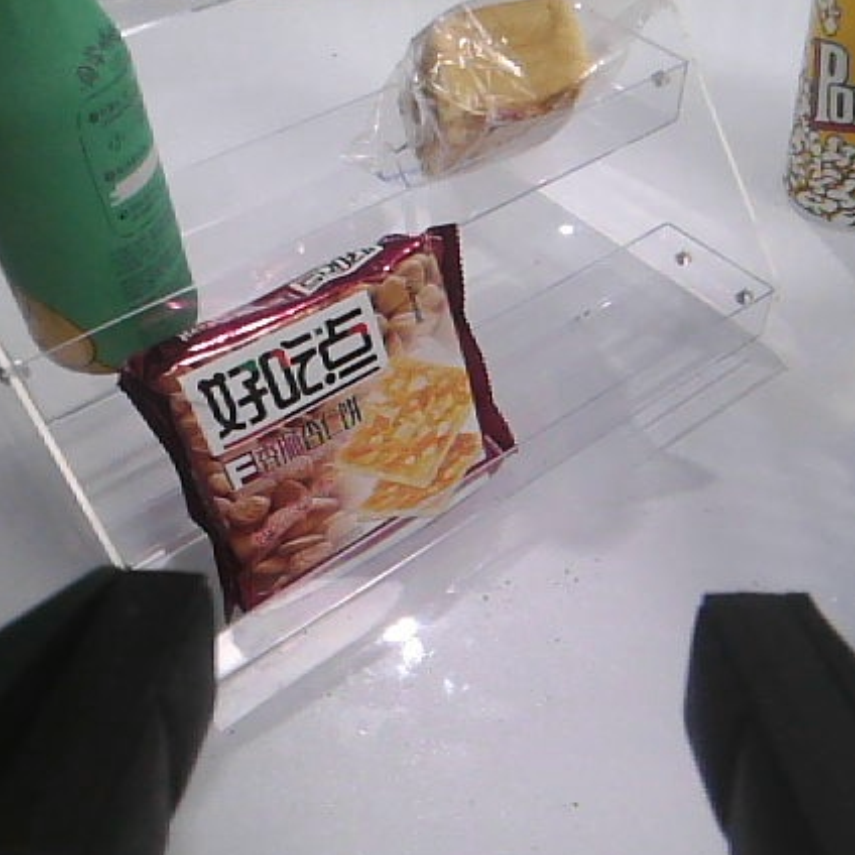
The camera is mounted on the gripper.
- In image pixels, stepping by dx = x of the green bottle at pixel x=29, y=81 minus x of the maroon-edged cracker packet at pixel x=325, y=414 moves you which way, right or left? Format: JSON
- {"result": "left"}
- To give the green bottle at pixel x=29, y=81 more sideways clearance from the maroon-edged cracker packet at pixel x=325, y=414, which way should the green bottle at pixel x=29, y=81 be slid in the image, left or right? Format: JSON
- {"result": "left"}
